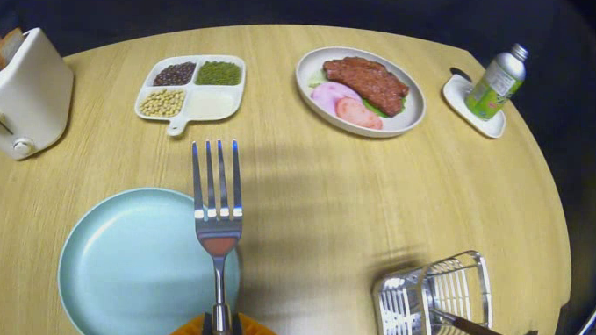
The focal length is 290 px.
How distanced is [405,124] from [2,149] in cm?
61.5

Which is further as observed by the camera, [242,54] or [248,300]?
[242,54]

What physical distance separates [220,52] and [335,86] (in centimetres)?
22.7

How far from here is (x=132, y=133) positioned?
36.0 cm

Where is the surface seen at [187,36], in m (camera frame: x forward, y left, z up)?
(0.515, 0.207, 0.325)

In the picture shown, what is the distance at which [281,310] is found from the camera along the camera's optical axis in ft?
0.861

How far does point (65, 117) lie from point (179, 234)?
0.303 meters

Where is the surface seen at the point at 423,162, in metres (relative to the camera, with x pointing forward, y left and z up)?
(0.382, -0.180, 0.013)

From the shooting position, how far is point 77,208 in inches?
11.29

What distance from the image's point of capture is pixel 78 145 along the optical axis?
1.115ft

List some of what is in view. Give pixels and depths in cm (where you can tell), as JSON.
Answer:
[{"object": "wire cutlery holder", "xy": [434, 304]}, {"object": "small green bottle", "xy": [495, 85]}, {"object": "white toaster", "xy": [18, 98], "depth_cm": 23.0}, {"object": "light blue plate", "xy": [128, 274], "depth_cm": 25.0}, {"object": "round wooden table", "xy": [321, 208], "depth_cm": 33.0}, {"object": "silver fork", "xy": [219, 228], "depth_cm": 14.0}]

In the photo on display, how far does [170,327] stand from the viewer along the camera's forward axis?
226 millimetres

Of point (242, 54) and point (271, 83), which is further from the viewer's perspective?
point (242, 54)

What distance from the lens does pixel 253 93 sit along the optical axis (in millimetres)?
418

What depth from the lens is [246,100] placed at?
40.9 centimetres

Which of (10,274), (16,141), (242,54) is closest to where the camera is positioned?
(10,274)

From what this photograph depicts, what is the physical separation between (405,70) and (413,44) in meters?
0.153

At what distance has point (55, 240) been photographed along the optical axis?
0.840 ft
